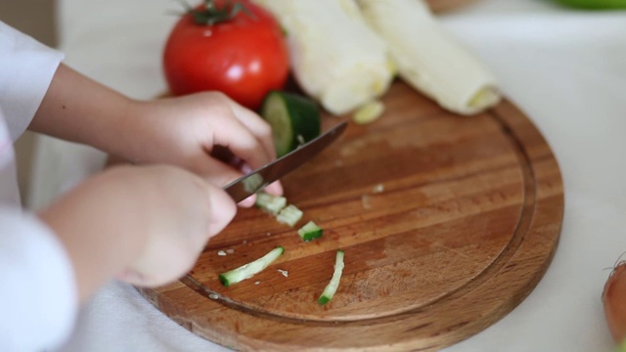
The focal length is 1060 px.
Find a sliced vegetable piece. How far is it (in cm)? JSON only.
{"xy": [290, 119], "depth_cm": 68.6}
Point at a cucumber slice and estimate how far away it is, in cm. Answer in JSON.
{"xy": [250, 268], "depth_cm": 60.1}
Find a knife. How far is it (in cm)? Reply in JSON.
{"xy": [282, 165], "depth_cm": 62.9}
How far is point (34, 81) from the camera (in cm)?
61.8
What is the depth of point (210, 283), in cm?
59.4
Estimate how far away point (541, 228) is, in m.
0.630
